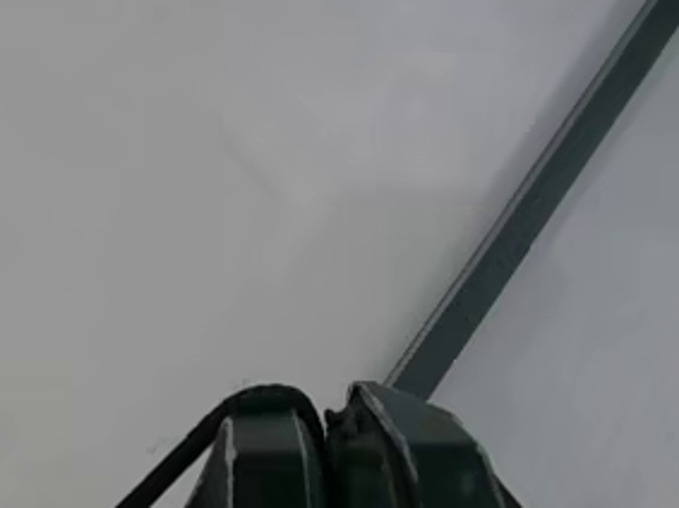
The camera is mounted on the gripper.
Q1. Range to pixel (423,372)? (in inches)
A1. 18.4 inches

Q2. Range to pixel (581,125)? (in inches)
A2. 19.1 inches

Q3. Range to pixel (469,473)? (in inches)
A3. 3.0 inches

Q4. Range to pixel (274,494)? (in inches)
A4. 2.8 inches

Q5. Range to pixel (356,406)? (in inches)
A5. 3.6 inches

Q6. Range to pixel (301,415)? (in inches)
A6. 3.4 inches

